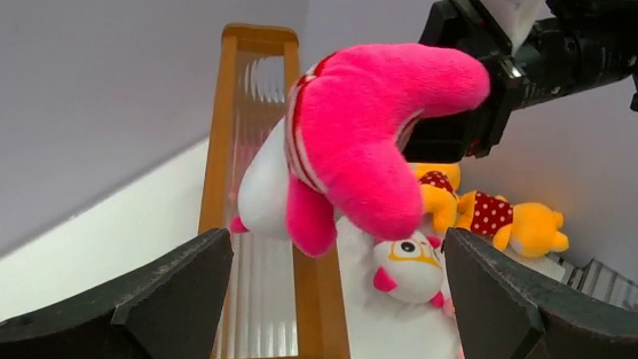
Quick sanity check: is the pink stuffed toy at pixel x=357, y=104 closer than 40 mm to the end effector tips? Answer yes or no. No.
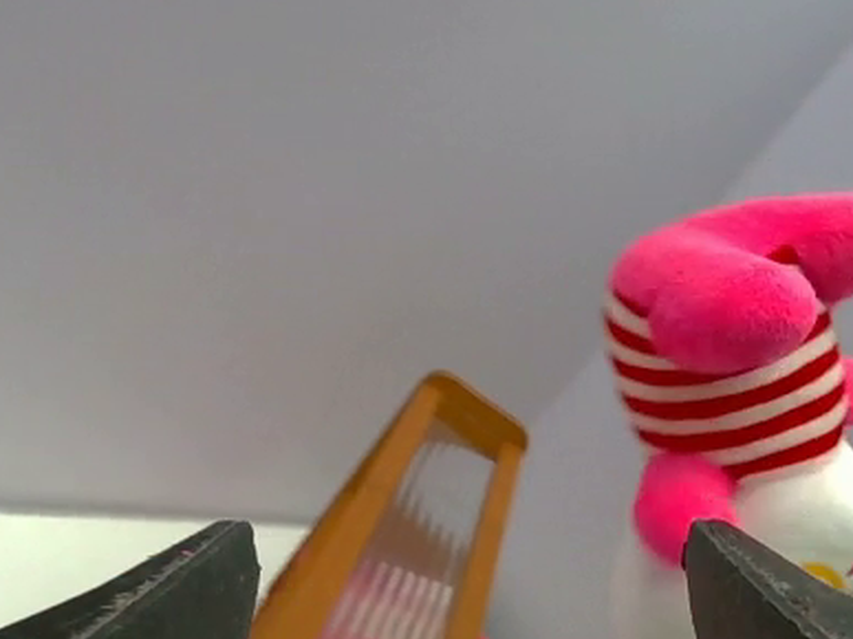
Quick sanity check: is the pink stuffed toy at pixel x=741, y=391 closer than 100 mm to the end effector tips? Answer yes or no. No.
